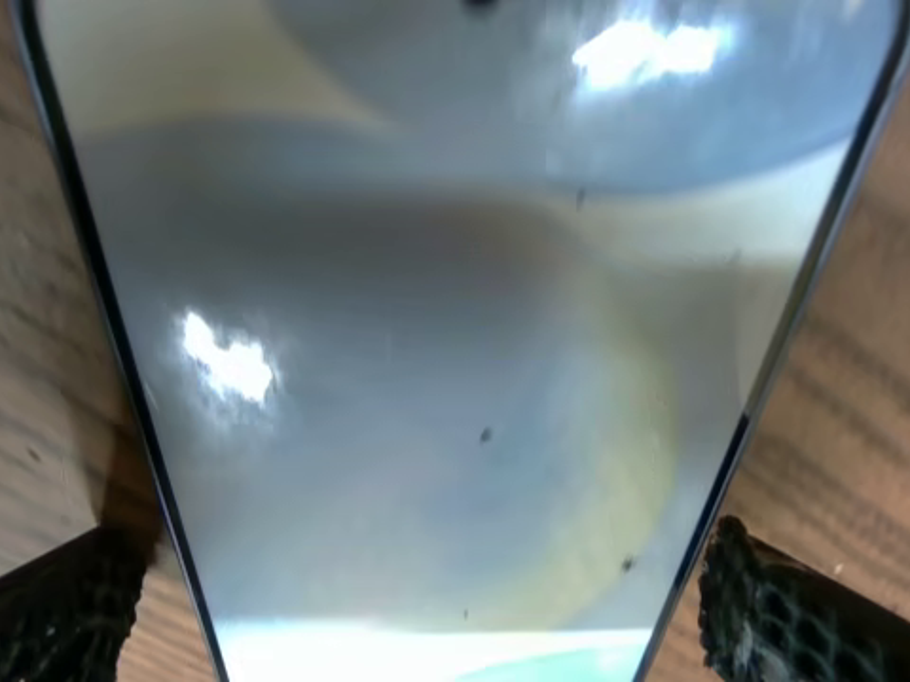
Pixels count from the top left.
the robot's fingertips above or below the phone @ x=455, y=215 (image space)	below
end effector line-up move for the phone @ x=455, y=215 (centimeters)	0 right, 6 up
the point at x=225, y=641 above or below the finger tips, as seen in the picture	below
